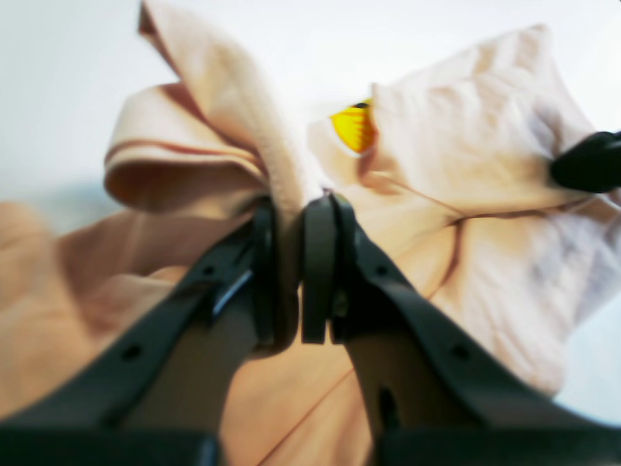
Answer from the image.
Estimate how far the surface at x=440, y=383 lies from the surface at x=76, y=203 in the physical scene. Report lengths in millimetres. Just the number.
206

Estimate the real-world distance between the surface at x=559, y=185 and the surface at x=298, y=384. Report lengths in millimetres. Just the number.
244

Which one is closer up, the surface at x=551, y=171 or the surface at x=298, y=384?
surface at x=298, y=384

